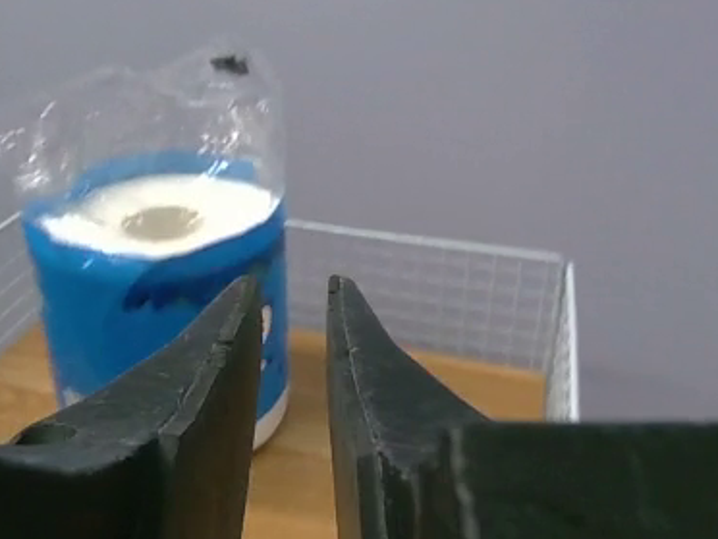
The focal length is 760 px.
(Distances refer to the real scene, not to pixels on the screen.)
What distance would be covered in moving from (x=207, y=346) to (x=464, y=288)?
321 mm

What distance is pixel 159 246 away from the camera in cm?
29.5

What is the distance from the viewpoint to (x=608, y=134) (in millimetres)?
435

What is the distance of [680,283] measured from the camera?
46.9 cm

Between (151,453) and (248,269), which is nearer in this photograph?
(151,453)

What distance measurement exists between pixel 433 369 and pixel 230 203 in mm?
162

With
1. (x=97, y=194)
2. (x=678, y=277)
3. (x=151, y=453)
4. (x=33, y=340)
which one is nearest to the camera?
(x=151, y=453)

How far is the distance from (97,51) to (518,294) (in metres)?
0.298

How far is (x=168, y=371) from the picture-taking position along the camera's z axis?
9.6 cm

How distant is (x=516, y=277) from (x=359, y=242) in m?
0.086

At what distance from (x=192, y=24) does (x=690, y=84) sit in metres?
0.286

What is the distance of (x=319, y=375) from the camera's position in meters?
0.411

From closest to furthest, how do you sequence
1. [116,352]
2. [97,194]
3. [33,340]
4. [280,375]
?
[116,352] → [97,194] → [280,375] → [33,340]

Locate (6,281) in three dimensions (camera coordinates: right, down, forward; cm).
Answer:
(-19.4, 0.7, 41.0)

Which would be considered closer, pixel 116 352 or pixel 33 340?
pixel 116 352

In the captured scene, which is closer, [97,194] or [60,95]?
[97,194]

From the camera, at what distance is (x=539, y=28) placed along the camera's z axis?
1.351ft

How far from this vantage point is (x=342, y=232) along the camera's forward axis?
422 millimetres

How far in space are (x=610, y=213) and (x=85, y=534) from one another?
0.444 metres

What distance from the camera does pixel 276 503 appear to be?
0.334m

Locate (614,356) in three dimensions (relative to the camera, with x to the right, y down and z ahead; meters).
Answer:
(0.165, 0.055, 0.507)

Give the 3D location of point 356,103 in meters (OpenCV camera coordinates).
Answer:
(-0.002, -0.100, 0.453)

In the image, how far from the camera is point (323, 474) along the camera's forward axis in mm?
351
